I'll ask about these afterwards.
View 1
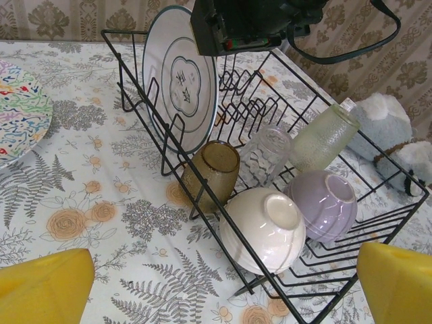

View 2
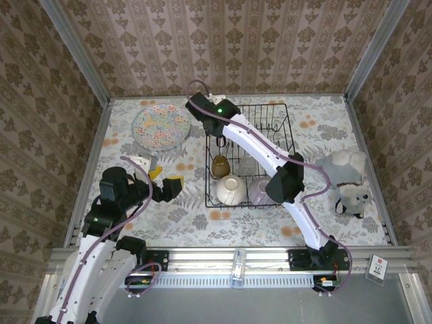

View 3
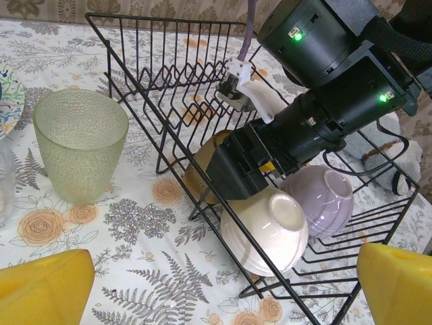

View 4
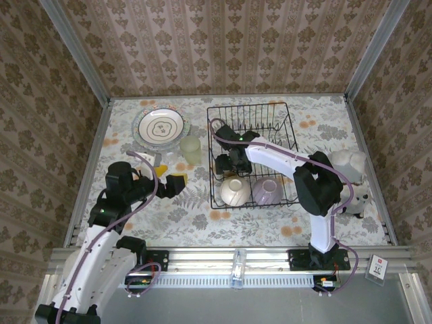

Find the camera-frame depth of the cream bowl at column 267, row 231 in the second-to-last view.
The cream bowl at column 267, row 231 in the second-to-last view sits about 11.6 inches away.
